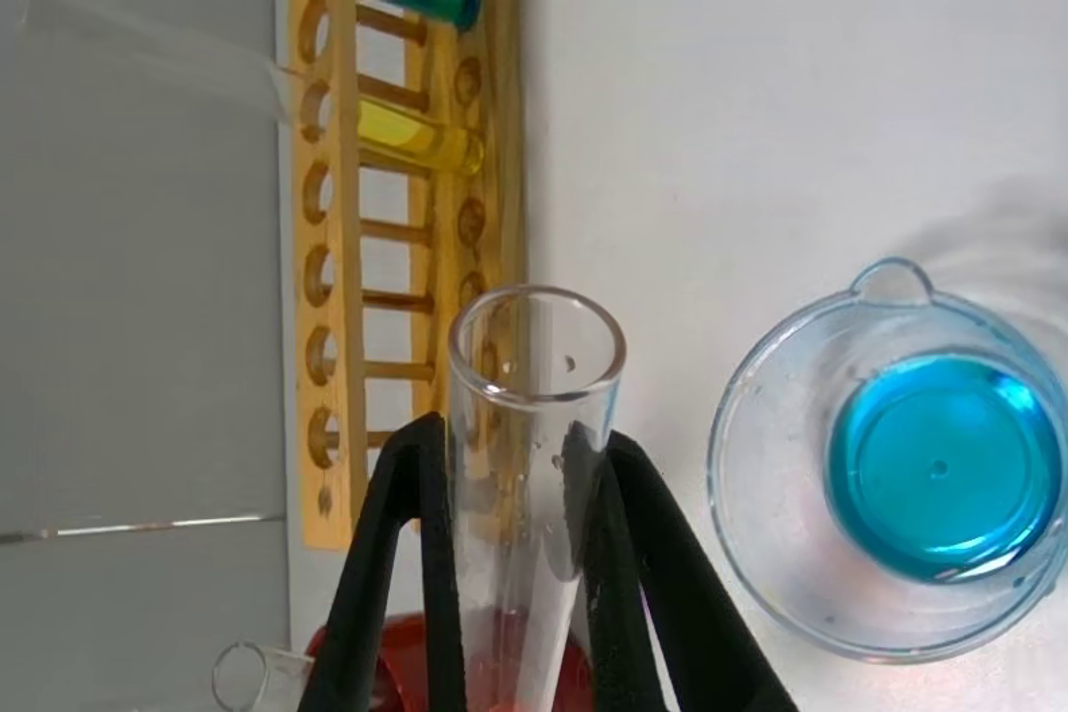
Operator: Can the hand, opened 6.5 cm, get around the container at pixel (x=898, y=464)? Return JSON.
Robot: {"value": false}
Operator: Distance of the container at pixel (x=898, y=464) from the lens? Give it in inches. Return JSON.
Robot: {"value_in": 9.3}
